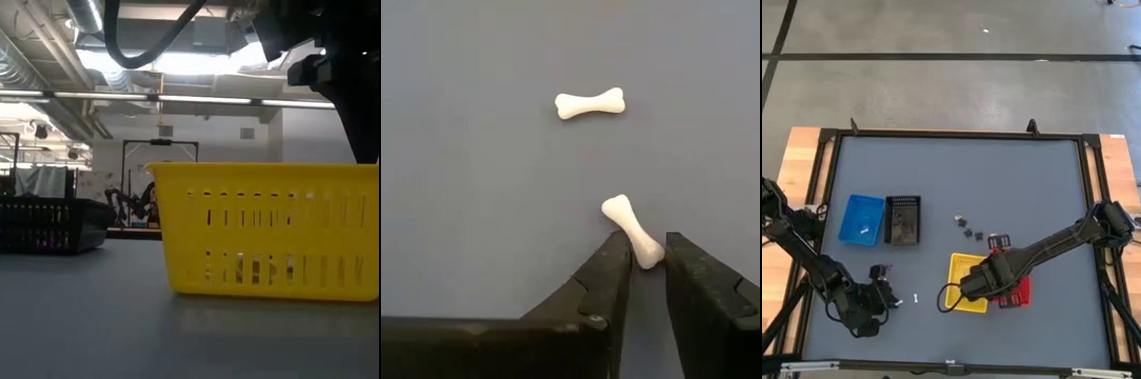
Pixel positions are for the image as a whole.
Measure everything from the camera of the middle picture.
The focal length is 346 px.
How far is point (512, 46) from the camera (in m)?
0.122
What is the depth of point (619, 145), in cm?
11.0
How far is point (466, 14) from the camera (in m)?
0.126
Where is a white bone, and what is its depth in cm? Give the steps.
Pixel: (631, 229)
Edge pixels: (611, 198), (656, 264)
Size in pixels = sqrt((656 - 611)^2 + (264 - 198)^2) = 80 px
Physical size ≈ 2.3 cm
Distance = focal length * physical size / size in pixels = 346 * 2.3 / 80 = 9.9 cm
